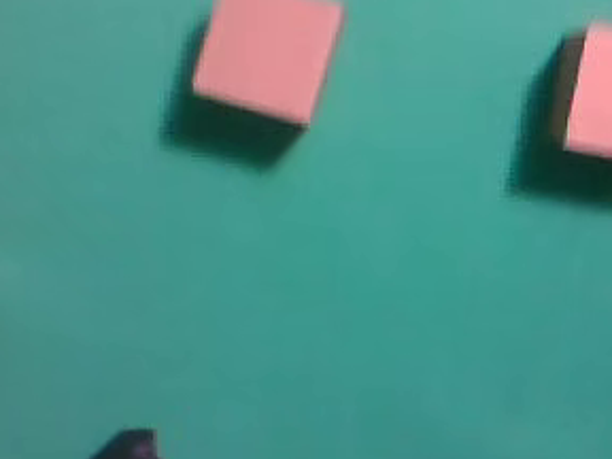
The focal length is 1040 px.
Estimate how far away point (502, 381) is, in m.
0.302
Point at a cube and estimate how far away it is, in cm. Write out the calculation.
Position in the image: (270, 43)
Endpoints: (209, 30), (327, 66)
Size in the image = sqrt((327 - 209)^2 + (66 - 30)^2) = 123 px
Real size: about 3.1 cm
Distance = focal length * real size / size in the image = 1040 * 3.1 / 123 = 26.2 cm
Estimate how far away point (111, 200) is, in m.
0.295
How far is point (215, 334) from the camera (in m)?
0.299
